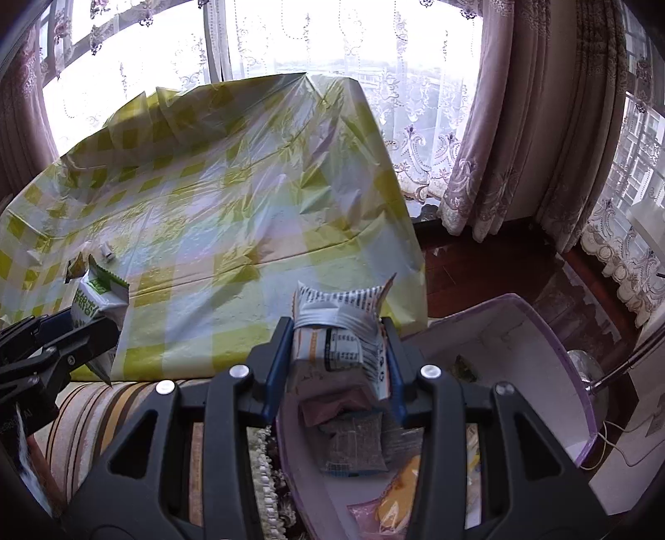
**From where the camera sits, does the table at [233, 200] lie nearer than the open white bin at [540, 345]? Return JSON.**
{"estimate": false}

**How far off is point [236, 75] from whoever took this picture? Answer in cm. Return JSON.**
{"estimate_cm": 62.8}

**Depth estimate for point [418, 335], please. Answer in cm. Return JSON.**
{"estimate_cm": 24.5}

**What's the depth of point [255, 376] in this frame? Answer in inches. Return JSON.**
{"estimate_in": 3.1}

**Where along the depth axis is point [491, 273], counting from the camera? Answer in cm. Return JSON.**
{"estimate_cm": 110.8}

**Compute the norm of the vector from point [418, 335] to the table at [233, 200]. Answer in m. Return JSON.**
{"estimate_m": 0.320}

